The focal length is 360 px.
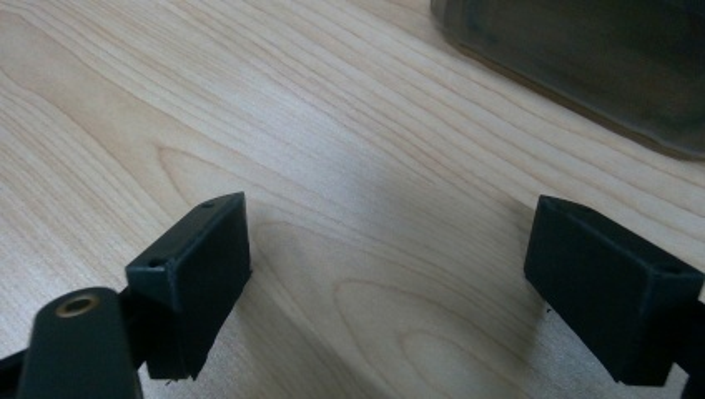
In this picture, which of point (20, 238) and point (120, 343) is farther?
point (20, 238)

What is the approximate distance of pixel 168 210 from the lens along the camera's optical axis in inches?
4.36

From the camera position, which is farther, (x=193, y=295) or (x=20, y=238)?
(x=20, y=238)

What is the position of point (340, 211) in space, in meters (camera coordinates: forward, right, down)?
(0.110, -0.004, 0.004)

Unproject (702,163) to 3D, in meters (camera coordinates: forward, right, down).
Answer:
(0.118, 0.115, -0.012)

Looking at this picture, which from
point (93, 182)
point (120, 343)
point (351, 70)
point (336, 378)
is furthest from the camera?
point (351, 70)

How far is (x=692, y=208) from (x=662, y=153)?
2.1 cm

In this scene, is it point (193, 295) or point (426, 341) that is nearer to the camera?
point (193, 295)

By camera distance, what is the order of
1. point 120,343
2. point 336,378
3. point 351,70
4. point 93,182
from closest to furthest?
1. point 120,343
2. point 336,378
3. point 93,182
4. point 351,70

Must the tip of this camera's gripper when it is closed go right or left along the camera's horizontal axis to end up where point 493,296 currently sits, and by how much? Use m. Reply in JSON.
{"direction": "right", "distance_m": 0.030}

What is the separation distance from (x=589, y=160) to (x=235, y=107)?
12.3 centimetres

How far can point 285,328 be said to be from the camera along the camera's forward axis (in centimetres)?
9.4

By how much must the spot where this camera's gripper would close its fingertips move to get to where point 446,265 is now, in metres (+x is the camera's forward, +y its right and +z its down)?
(-0.010, 0.018, 0.012)

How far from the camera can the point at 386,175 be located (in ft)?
0.381

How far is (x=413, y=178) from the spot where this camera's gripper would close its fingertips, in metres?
0.017

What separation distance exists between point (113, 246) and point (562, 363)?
12.7 cm

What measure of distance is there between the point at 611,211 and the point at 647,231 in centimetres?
1.1

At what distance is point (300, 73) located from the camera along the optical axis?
137mm

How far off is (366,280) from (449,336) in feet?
0.085

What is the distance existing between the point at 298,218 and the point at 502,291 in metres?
0.062

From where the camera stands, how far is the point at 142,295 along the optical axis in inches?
2.37

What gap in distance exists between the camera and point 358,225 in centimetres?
10.8

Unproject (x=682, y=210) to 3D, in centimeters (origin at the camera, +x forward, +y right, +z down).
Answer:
(11.0, 10.1, 0.3)

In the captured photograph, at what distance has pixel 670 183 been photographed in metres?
0.115

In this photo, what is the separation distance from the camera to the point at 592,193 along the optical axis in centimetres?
11.3

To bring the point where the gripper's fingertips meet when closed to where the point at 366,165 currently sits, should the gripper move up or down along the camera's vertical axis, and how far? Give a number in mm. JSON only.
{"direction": "up", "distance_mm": 18}

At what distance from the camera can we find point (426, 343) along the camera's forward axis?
9.2 centimetres
